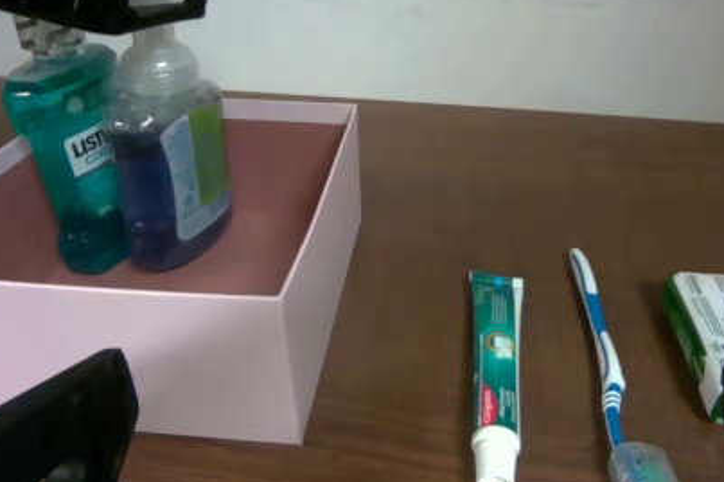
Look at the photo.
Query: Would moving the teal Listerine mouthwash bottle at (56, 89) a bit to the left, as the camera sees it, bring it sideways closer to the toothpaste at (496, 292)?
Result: no
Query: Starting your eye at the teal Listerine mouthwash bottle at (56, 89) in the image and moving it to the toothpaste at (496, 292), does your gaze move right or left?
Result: right
